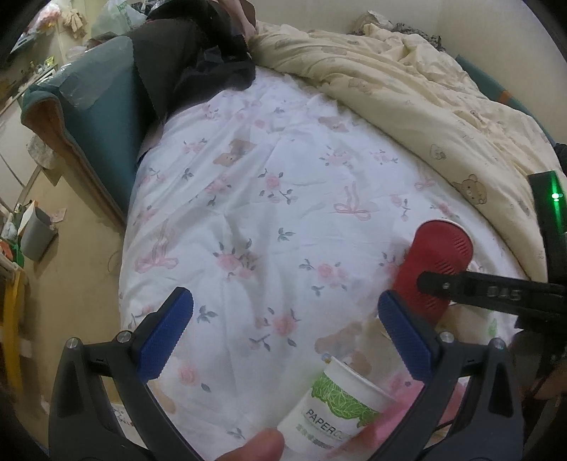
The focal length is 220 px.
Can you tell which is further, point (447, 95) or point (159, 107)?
point (447, 95)

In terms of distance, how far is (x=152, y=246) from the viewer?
0.672 feet

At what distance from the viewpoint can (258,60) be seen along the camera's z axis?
534 mm

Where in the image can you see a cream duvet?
(407, 88)

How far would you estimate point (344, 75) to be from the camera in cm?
37.8

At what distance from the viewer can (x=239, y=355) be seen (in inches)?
6.87

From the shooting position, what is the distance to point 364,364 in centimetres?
17.8

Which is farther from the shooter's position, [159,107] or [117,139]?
[159,107]

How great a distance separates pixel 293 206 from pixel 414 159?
265 mm

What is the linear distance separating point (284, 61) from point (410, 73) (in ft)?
1.251

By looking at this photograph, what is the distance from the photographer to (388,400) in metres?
0.108

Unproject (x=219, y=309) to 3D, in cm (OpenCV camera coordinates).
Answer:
(-6.3, 7.9, 19.4)

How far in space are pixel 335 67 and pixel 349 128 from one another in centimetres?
17.5

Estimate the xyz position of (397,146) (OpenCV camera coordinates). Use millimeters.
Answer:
(213, -153, 355)

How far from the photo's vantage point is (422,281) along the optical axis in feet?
0.528

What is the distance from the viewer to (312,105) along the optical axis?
399mm

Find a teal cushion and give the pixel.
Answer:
[96,117]

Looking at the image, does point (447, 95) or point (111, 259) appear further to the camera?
point (111, 259)

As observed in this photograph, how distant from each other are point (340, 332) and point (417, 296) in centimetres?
8.3
